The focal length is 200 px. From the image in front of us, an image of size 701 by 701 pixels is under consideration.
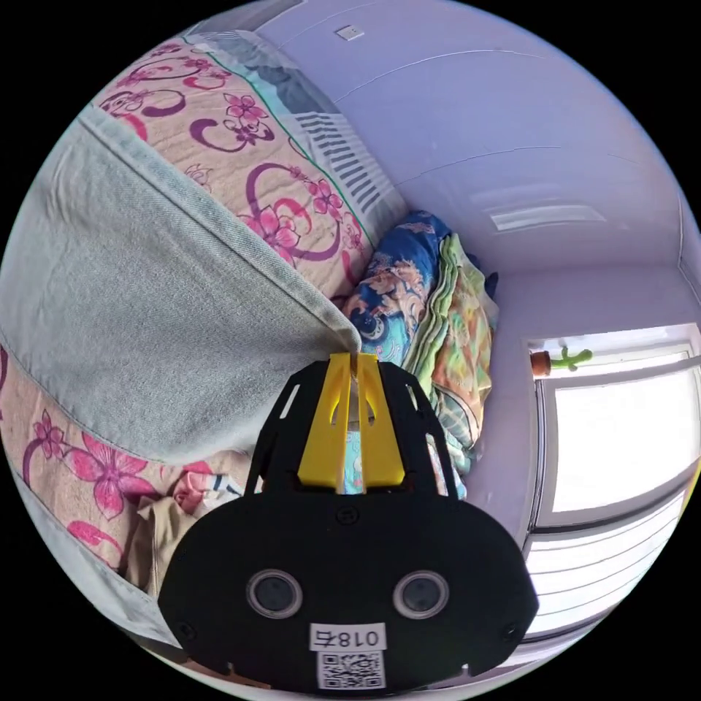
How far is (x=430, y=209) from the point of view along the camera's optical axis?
2.919 ft

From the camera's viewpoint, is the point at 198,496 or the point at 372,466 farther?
the point at 198,496

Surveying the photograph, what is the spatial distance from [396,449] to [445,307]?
1.822 ft

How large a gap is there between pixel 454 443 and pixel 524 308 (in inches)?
37.17

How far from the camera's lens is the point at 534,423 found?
2.069 feet

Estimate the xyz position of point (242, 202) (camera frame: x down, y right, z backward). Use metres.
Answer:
(-0.270, -0.195, -0.266)

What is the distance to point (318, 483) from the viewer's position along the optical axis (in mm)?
59

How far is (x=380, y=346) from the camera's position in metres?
0.38

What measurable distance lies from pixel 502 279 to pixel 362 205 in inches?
41.22

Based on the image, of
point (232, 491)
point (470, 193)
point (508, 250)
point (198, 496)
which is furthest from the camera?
point (508, 250)

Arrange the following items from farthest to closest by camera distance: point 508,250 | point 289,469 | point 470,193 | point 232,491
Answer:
point 508,250, point 470,193, point 232,491, point 289,469

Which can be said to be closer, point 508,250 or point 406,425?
point 406,425

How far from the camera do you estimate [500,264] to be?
1025 mm

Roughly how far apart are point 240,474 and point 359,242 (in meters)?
0.60

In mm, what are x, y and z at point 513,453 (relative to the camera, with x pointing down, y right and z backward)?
(380, 638, -620)

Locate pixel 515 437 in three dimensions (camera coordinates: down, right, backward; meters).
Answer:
(0.322, 0.657, -0.648)

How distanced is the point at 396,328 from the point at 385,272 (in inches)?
6.40

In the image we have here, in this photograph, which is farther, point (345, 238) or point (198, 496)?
point (345, 238)

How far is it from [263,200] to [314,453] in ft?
1.42

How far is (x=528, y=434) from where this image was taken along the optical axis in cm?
62.3

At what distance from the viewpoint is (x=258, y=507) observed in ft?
0.14

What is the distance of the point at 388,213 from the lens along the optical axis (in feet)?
2.38

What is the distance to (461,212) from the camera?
84.8 centimetres
